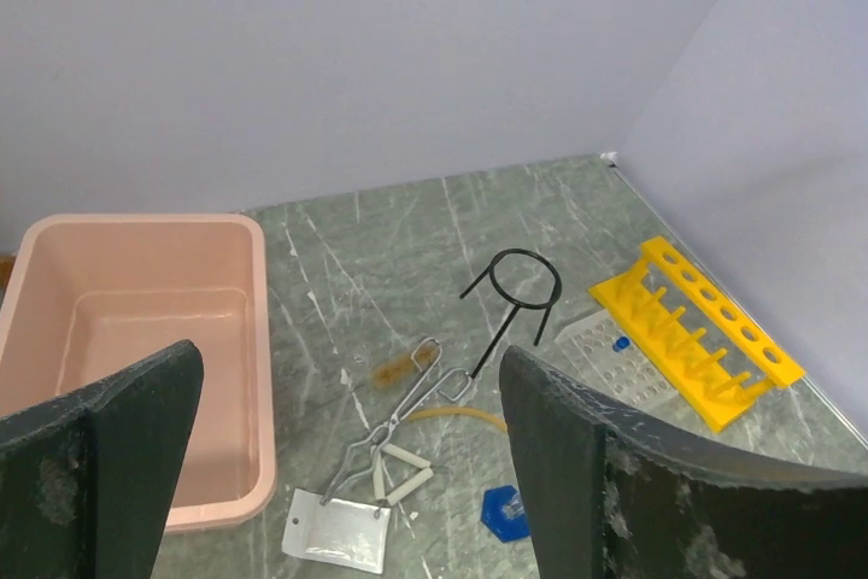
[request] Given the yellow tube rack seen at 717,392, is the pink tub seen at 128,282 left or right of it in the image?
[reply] left
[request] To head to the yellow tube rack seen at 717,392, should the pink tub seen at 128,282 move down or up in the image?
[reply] down
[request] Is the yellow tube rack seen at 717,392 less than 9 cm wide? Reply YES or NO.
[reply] NO
